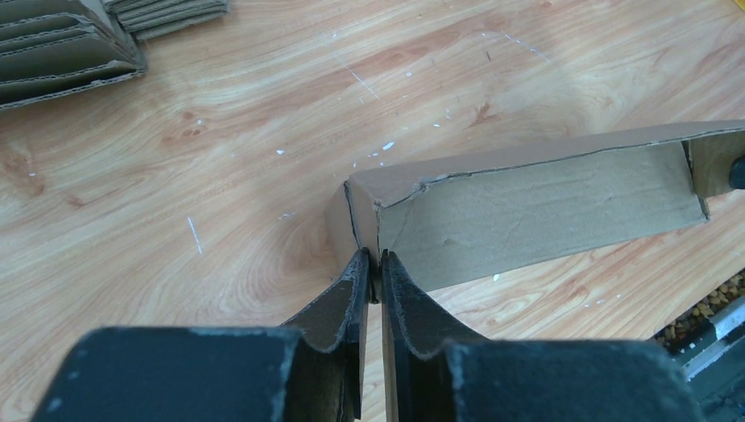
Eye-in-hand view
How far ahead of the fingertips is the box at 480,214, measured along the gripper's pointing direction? 1.2 inches.
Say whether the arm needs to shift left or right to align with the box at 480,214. Right.
